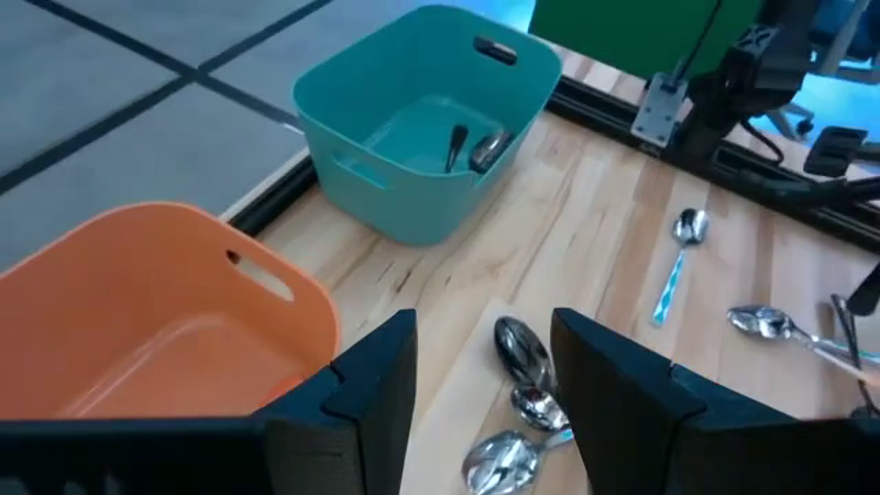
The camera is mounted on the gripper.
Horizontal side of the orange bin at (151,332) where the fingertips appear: right
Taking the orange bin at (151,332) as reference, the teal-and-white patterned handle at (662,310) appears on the right side in the photo.
